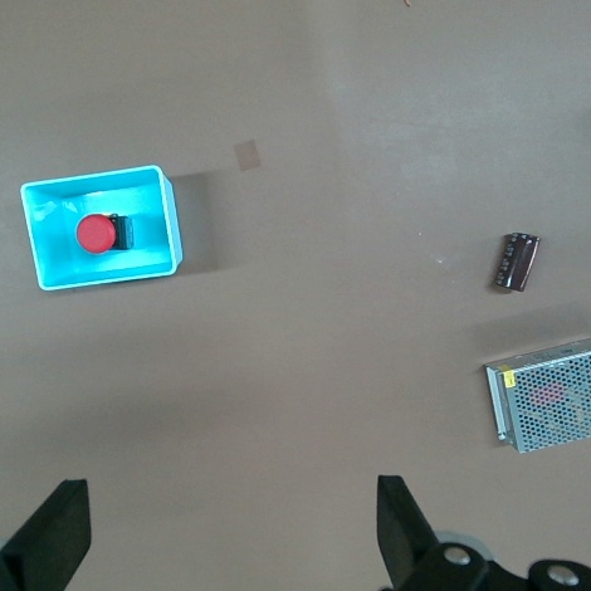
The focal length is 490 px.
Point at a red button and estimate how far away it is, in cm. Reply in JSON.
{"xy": [96, 233], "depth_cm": 47.8}
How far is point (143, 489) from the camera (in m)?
0.603
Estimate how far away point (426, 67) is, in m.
0.517
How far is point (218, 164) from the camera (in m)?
0.540
